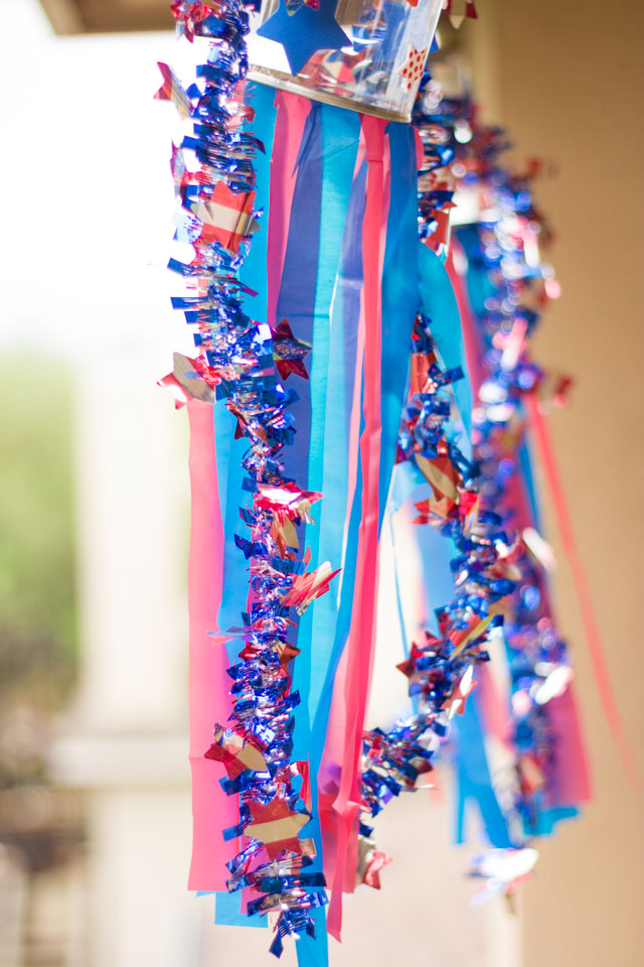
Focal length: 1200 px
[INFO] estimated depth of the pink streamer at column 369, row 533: 66.0 centimeters.
